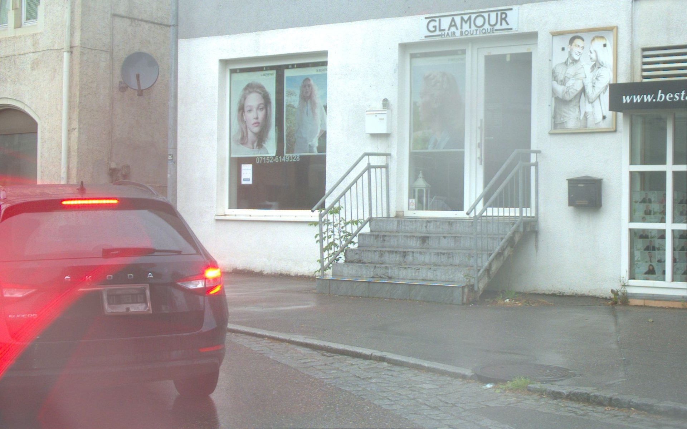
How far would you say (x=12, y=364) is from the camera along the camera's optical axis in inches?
280

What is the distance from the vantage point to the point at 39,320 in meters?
7.13

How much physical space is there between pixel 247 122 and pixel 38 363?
38.7ft

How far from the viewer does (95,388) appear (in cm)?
733

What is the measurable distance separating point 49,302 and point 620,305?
8749mm

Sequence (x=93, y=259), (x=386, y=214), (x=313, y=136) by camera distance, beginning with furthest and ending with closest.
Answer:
(x=313, y=136) > (x=386, y=214) > (x=93, y=259)

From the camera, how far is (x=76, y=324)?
284 inches

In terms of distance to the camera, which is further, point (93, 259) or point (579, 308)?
point (579, 308)

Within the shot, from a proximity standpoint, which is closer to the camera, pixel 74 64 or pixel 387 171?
pixel 387 171

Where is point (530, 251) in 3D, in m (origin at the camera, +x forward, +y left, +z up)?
(15.45, -2.39, -0.52)

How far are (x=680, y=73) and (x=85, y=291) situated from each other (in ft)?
31.0

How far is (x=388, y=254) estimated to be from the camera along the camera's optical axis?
15.4m

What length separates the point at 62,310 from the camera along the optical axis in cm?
705

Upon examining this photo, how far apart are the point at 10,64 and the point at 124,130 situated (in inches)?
103

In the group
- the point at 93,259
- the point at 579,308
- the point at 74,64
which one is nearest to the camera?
the point at 93,259

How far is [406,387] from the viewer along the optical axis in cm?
927

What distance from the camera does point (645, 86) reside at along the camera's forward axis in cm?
1460

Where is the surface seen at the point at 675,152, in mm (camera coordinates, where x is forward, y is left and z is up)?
(14744, -4017, 686)

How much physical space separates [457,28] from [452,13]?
225 mm

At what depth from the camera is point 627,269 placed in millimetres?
14701

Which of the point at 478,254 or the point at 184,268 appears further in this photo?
the point at 478,254

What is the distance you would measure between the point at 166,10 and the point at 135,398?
53.3ft

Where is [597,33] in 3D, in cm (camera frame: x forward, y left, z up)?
(1490, -312, 214)
